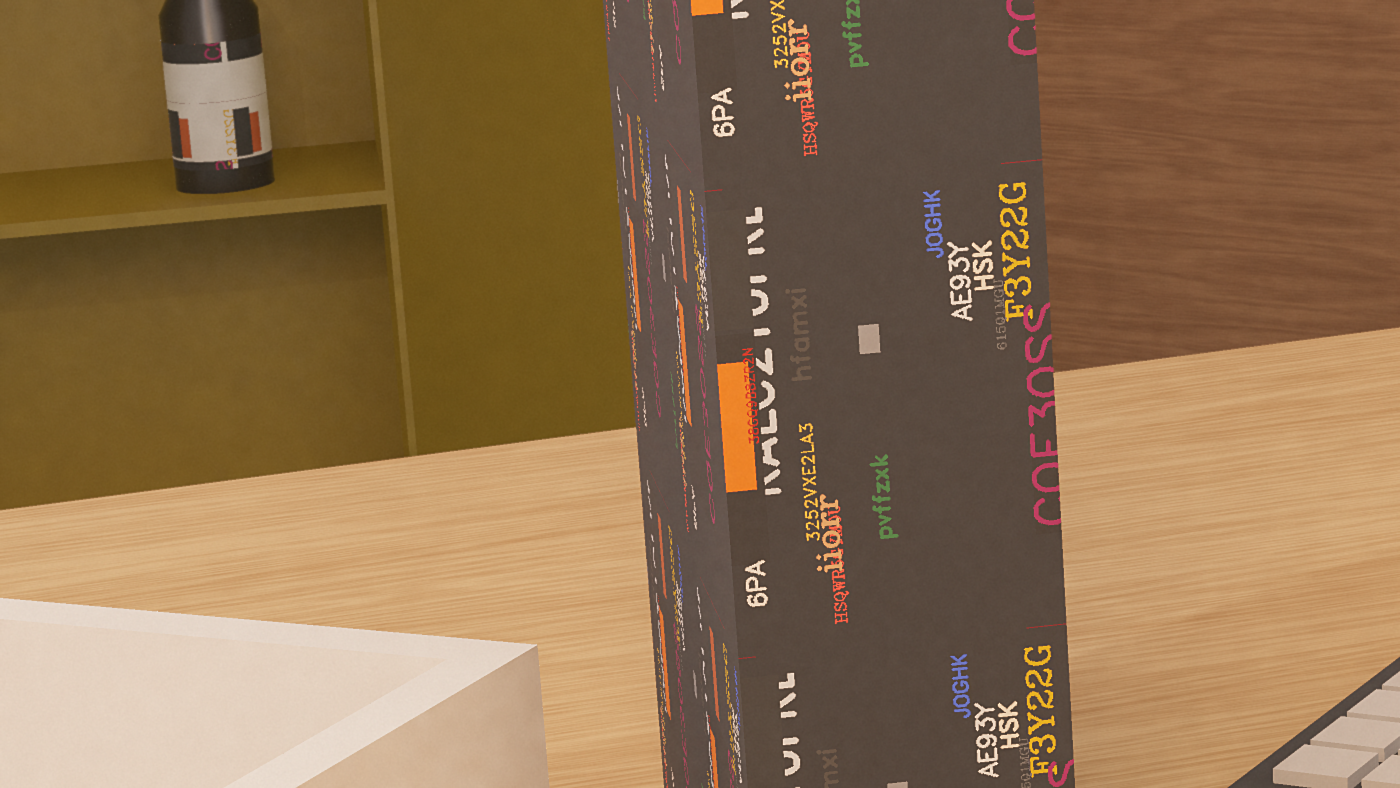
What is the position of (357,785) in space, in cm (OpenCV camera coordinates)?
(-5.7, 6.6, 68.1)

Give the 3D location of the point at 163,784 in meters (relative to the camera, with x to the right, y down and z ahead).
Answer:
(-0.101, 0.074, 0.765)

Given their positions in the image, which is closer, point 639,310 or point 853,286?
point 853,286

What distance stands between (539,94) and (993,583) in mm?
1614

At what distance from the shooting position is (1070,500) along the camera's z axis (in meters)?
1.08

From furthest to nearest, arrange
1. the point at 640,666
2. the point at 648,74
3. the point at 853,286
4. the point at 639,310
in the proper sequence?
1. the point at 640,666
2. the point at 639,310
3. the point at 648,74
4. the point at 853,286

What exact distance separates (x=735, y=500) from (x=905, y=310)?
4.4 cm

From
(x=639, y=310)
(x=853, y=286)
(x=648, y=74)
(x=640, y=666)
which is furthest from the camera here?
(x=640, y=666)

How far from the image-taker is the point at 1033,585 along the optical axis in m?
0.71

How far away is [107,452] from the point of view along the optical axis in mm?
2702

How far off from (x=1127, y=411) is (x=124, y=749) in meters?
0.47

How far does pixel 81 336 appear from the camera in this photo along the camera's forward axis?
268.2cm

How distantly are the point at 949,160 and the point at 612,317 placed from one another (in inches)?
62.50

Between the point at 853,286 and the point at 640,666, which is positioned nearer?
the point at 853,286

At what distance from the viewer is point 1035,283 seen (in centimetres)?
69.5

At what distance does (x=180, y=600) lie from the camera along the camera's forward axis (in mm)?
1052

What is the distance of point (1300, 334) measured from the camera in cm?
335.2

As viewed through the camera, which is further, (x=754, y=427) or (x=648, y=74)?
(x=648, y=74)

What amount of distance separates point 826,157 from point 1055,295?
2828 millimetres

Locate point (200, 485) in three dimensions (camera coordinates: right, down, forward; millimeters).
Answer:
(-144, 26, 1167)

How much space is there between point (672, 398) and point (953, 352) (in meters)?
0.09

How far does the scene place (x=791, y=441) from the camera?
696 millimetres

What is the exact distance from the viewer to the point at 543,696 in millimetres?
950
